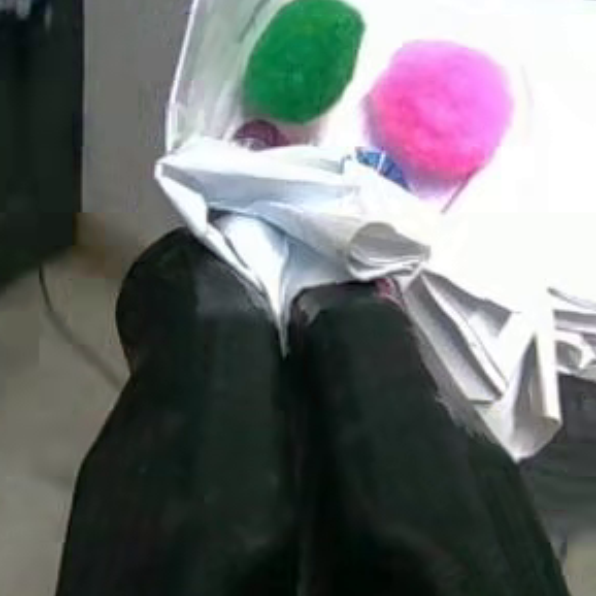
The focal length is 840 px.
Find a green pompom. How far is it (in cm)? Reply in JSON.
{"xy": [302, 60], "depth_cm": 11.0}
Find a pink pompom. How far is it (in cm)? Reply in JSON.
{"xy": [440, 102], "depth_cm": 11.4}
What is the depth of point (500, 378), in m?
0.10
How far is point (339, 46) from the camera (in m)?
0.11
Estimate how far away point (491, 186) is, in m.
0.12
